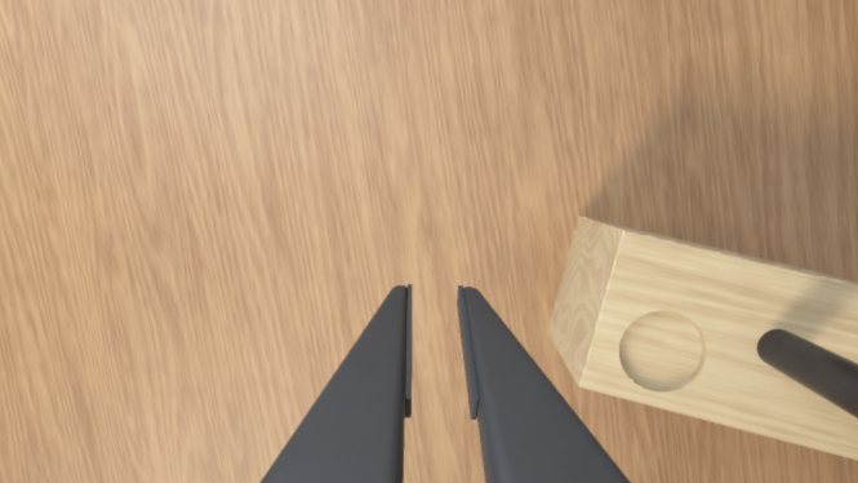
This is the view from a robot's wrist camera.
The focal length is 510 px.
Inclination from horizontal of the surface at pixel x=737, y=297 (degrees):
0 degrees
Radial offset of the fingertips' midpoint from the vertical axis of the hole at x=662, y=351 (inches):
3.5 inches
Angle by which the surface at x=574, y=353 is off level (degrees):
90 degrees
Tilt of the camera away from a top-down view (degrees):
8 degrees
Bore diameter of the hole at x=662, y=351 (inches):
1.2 inches
